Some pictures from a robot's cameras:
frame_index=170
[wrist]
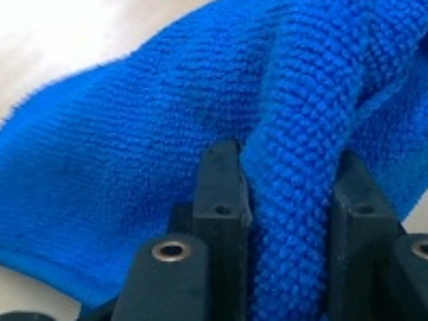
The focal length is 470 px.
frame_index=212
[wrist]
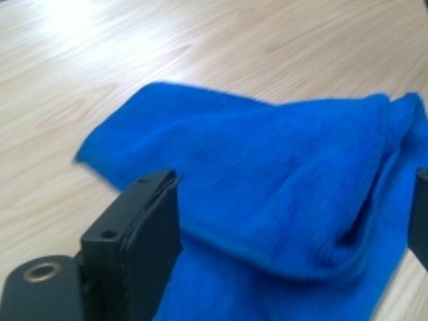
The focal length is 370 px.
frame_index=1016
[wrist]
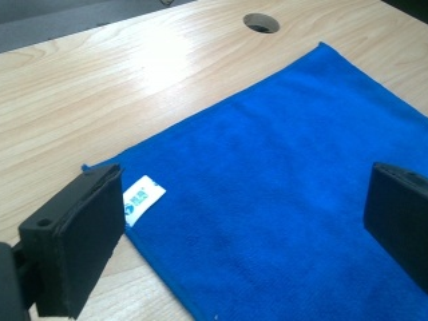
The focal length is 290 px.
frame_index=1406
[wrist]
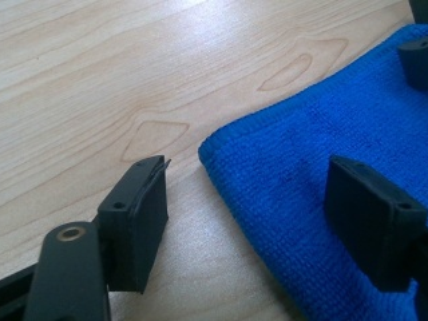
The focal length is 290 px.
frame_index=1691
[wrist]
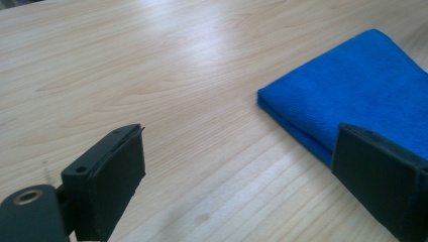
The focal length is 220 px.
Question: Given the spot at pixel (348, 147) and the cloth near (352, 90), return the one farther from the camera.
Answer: The cloth near (352, 90) is further.

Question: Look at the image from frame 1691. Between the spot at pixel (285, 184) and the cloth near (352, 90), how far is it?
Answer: About 4.1 inches apart.

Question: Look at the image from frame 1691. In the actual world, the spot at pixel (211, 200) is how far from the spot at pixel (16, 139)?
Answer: About 6.2 inches.

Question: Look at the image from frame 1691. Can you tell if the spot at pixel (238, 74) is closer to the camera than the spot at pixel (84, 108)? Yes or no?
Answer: No

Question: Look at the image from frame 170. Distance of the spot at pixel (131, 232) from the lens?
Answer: Estimated at 5.1 inches.

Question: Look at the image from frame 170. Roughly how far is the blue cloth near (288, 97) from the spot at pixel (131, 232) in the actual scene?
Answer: I get 2.5 inches.

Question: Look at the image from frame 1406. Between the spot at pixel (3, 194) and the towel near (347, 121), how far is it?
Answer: Close to 5.2 inches.

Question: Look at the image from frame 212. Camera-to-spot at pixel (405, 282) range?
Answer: About 6.3 inches from the camera.

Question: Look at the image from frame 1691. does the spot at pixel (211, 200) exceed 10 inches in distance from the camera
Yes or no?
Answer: No

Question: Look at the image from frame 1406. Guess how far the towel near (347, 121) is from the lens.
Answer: That's 4.4 inches.

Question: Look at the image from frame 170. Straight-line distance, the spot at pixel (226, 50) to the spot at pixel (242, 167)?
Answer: Looks like 1.1 inches.

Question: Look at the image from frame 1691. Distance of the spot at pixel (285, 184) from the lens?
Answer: About 5.9 inches.

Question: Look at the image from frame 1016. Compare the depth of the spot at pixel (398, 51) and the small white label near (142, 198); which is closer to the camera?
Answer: the small white label near (142, 198)

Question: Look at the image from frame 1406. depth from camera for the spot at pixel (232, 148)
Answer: The depth is 3.7 inches.

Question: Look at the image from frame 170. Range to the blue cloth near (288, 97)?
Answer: About 3.4 inches.

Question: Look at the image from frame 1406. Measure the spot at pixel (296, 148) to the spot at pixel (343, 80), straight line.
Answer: About 1.9 inches, straight-line.

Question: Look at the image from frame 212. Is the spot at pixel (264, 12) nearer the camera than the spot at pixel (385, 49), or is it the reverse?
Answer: Should be the spot at pixel (385, 49).

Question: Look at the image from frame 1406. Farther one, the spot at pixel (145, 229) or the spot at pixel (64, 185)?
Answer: It would be the spot at pixel (64, 185).

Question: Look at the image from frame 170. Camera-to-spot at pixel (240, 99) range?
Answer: Close to 4.0 inches.

